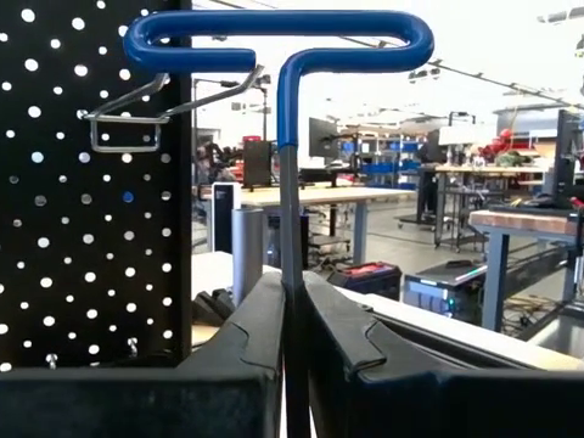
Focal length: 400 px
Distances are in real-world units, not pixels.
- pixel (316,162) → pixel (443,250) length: 1.87 meters
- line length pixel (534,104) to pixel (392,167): 1.94 meters
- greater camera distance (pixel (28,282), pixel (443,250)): Pixel (443,250)
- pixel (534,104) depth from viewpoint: 5.29 meters
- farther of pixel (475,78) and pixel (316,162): Pixel (475,78)
